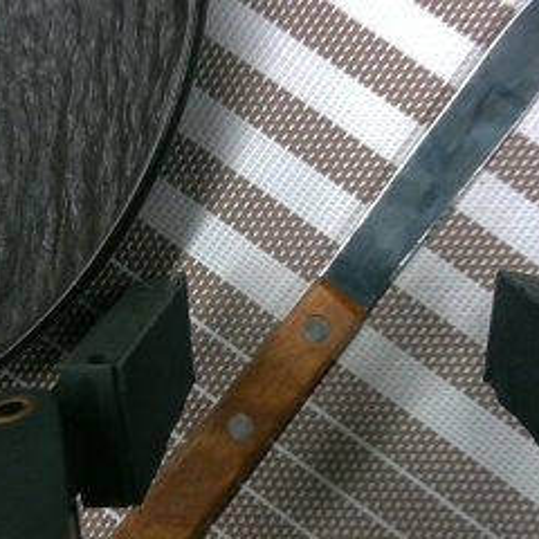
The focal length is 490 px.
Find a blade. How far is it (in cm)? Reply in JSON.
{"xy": [528, 50], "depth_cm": 11.3}
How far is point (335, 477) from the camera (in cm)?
12.3
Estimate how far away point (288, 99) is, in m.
0.12
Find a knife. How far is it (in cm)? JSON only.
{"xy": [221, 452], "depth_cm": 11.3}
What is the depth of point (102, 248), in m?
0.10
